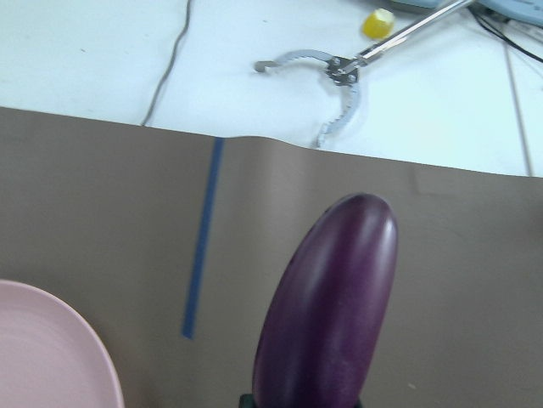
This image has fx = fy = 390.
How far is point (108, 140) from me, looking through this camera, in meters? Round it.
Around 0.37 m
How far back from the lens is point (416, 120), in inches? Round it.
Around 20 in
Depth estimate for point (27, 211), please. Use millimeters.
Around 339 mm
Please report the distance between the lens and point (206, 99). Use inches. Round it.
Around 20 in
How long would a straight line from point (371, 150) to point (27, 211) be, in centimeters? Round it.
Around 37 cm
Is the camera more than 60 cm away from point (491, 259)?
No
